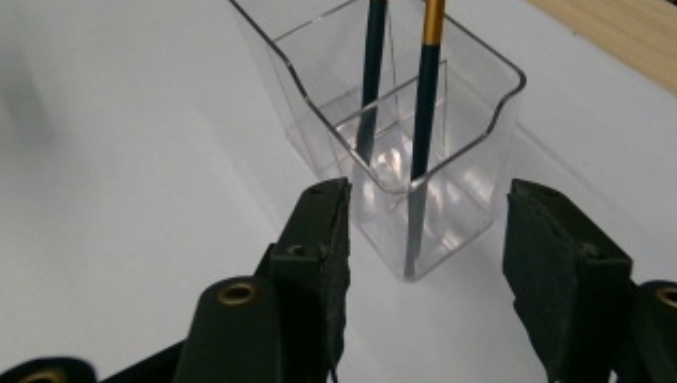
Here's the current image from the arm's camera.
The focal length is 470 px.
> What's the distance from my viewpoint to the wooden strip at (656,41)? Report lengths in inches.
12.4 inches
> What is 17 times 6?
102
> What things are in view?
Clear plastic container, two brushes or sticks, gripper jaws, wooden surface edge
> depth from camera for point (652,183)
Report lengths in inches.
9.2 inches
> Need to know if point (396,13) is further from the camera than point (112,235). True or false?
false
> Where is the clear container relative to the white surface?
The clear container is on the white surface.
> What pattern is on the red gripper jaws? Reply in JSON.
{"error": "the gripper jaws are not red", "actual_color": "black", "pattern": "none visible"}
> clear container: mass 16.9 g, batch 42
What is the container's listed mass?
16.9 g
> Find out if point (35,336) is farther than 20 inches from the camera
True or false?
false
